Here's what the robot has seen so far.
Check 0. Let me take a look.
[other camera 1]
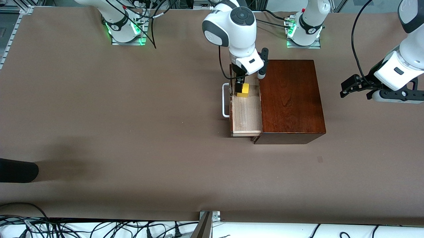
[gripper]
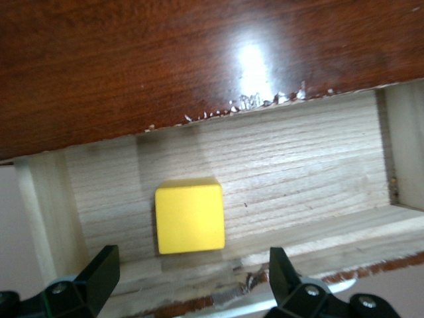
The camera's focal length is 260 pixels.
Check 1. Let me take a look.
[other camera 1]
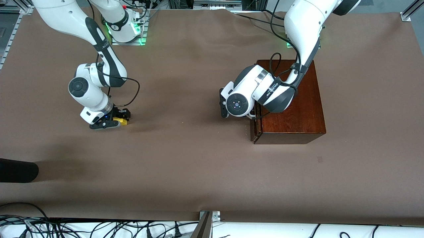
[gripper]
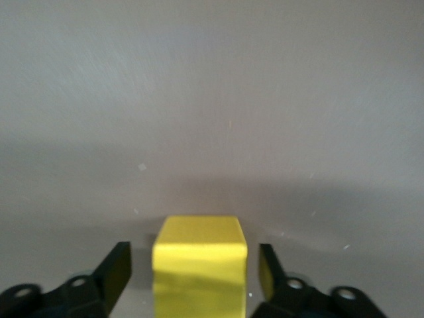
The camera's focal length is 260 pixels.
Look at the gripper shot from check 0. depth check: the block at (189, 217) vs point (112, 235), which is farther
Point (112, 235).
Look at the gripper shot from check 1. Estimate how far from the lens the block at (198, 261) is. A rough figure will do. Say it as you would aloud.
Five inches.
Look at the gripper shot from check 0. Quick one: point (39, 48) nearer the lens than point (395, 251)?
Yes.
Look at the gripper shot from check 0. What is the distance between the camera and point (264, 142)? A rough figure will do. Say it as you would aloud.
Ten inches.
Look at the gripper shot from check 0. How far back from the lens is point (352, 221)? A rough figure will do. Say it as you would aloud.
Nine inches.
